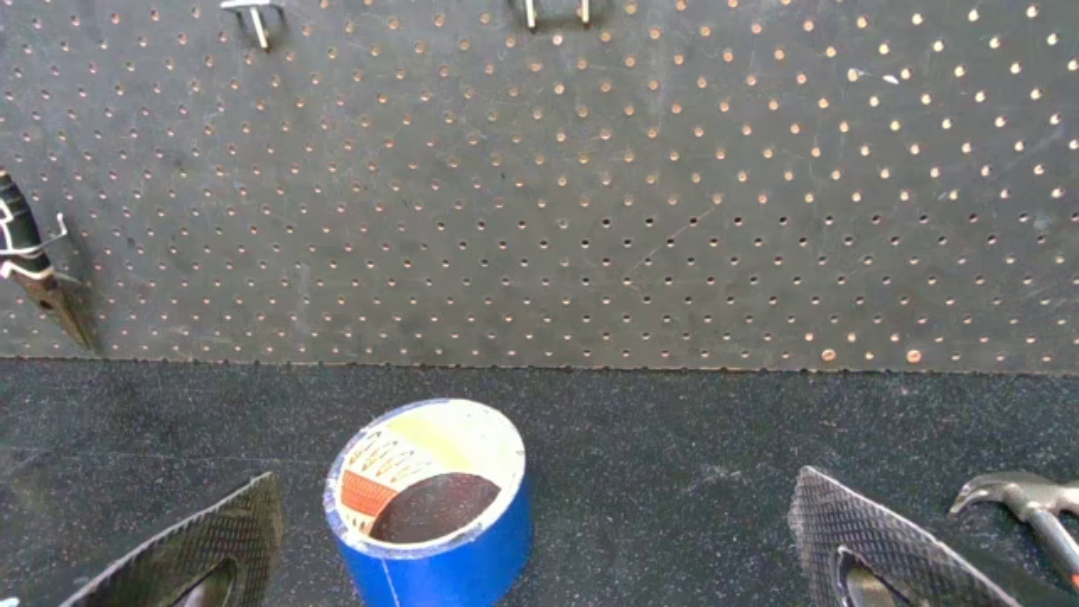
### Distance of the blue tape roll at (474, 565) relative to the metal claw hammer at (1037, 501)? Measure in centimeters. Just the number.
25.9

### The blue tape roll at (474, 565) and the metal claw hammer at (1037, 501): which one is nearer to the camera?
blue tape roll

